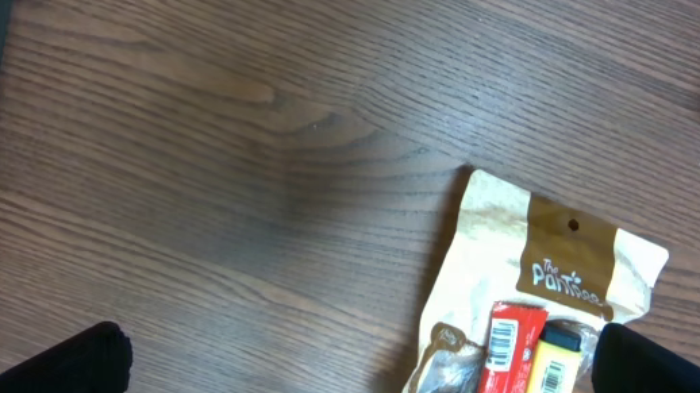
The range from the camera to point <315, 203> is 286 mm.
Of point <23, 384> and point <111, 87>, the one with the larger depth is point <111, 87>.
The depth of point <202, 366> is 314 mm.
